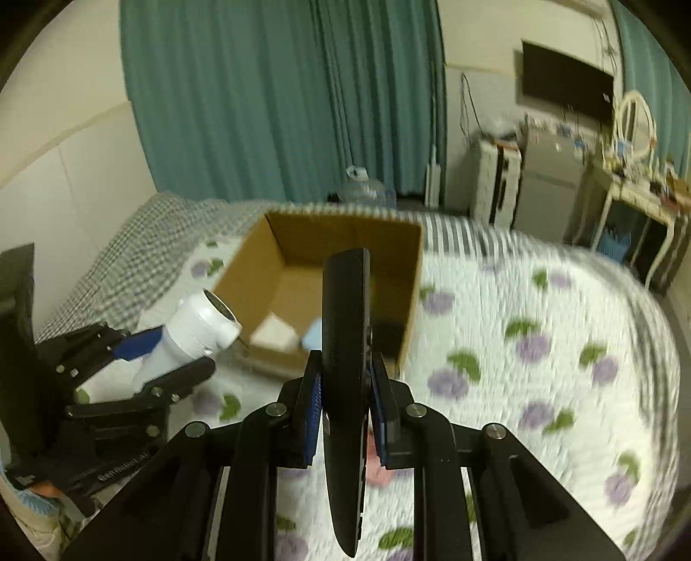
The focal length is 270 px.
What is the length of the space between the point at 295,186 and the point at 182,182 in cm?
85.1

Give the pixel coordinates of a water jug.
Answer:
(367, 190)

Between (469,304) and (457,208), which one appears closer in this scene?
(469,304)

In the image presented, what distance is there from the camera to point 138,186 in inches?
29.07

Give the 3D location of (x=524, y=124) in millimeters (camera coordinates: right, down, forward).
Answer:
(1123, -1032, 1129)

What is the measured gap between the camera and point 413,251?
33.3 cm

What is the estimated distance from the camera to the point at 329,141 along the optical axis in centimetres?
195.0

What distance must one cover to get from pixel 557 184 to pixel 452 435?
1798 mm

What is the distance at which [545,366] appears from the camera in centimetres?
24.1

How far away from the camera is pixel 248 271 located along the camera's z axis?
0.34 meters

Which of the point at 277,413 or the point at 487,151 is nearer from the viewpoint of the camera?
the point at 277,413

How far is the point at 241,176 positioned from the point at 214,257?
3.405 ft

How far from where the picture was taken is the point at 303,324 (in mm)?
365

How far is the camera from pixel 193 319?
5.99 inches

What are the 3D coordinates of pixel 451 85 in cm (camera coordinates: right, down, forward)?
(75.4, -144.3, 135.3)

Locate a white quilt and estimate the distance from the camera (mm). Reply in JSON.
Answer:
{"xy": [518, 345], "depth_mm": 268}

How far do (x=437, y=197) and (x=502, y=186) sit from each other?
71.4 cm

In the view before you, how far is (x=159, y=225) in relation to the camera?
0.67 meters

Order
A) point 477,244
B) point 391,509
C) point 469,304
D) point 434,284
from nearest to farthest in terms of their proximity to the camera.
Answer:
1. point 391,509
2. point 469,304
3. point 434,284
4. point 477,244
